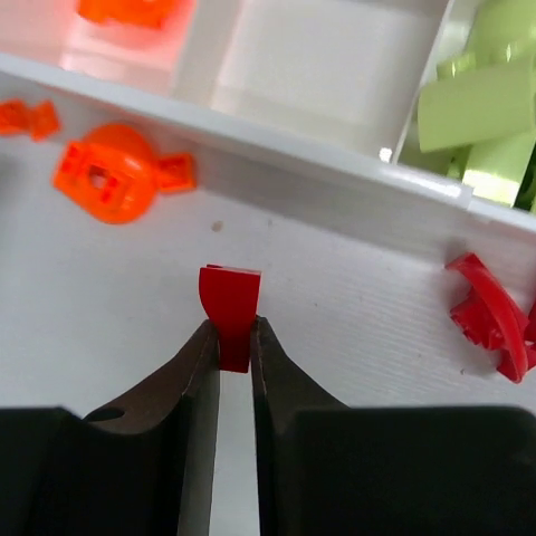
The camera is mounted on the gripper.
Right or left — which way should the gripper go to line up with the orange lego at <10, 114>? Left.
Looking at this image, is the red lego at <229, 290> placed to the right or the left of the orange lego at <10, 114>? Right.
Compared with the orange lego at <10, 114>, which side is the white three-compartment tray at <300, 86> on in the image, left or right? Right.
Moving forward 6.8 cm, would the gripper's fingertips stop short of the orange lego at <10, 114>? Yes.
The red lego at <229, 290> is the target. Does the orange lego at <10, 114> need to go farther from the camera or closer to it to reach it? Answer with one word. Closer.
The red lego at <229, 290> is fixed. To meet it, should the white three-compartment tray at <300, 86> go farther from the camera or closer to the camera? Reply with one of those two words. Closer.
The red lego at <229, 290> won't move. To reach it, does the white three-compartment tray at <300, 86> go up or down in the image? Down.
